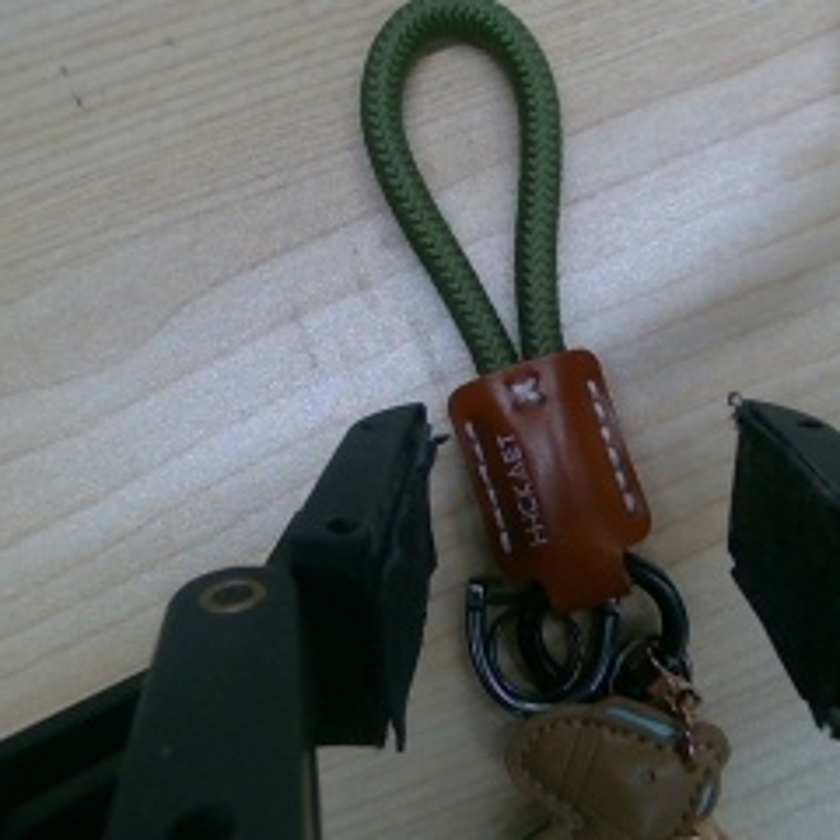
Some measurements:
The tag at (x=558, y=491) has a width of 1in.
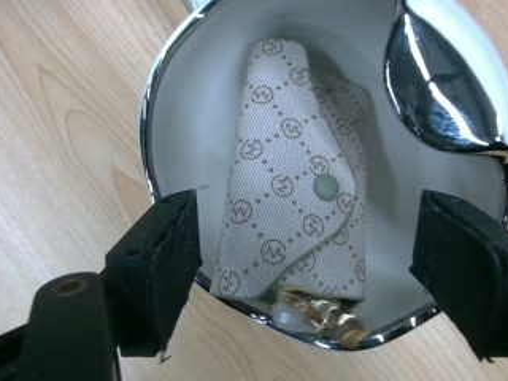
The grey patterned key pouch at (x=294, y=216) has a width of 2in.
